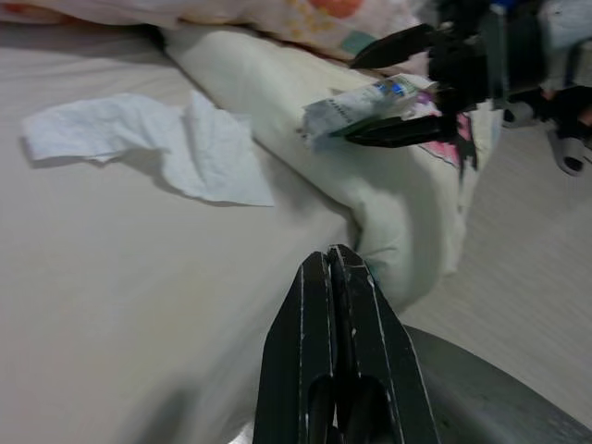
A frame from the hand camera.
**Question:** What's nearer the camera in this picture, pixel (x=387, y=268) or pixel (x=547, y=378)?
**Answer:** pixel (x=387, y=268)

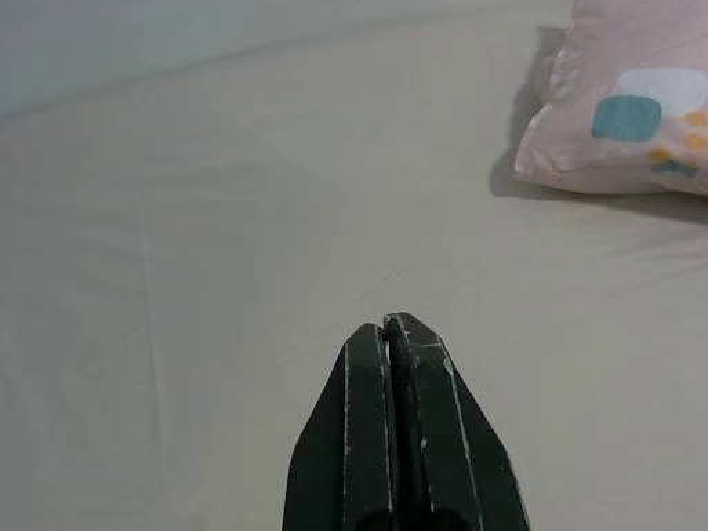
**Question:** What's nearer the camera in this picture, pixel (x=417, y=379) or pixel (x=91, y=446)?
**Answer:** pixel (x=417, y=379)

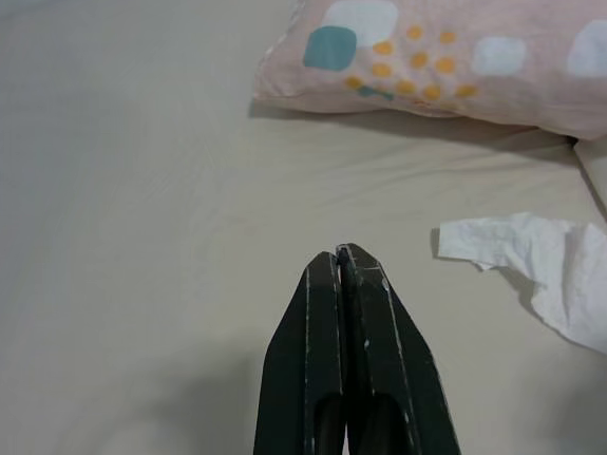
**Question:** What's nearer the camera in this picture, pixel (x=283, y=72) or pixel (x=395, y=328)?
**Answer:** pixel (x=395, y=328)

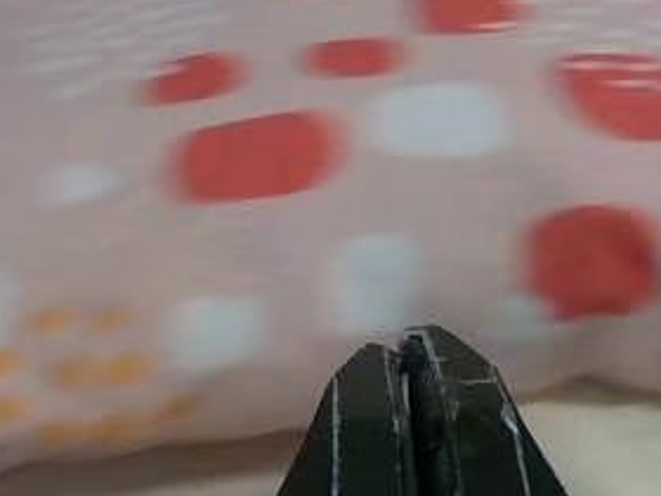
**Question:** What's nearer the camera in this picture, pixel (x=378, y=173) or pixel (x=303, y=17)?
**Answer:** pixel (x=378, y=173)

